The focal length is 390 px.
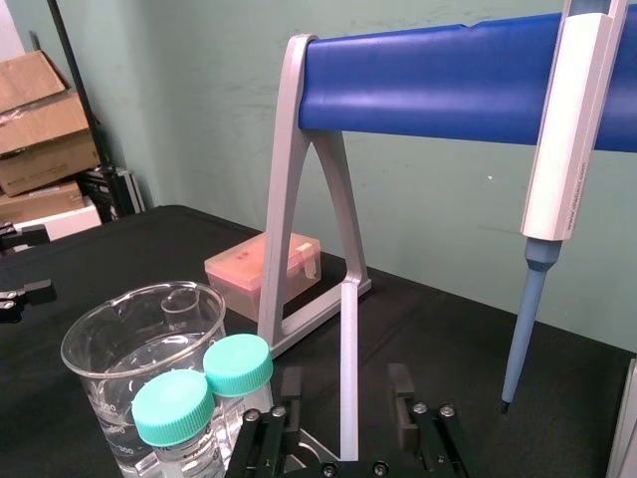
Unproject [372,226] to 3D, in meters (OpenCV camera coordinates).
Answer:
(0.109, -0.041, 0.852)

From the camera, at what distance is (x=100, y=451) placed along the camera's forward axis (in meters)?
0.296

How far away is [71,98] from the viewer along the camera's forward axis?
1.546m

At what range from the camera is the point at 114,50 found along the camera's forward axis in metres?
1.375

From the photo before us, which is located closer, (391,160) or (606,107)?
(606,107)

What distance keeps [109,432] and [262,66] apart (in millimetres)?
857

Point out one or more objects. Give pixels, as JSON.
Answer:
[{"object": "rod", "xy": [348, 369]}]

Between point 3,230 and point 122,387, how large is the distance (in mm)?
258

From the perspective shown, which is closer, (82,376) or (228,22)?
(82,376)

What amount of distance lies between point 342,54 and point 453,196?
462mm

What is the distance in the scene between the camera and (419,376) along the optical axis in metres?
0.342

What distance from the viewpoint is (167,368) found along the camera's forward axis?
20.5 centimetres

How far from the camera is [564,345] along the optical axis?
35.9 cm

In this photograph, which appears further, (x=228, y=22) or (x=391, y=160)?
(x=228, y=22)

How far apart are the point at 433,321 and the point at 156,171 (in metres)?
1.405

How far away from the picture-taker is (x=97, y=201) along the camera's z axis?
1721 millimetres

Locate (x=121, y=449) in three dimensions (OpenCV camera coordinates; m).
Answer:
(-0.117, 0.119, 0.227)

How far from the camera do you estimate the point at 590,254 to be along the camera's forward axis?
23.06 inches
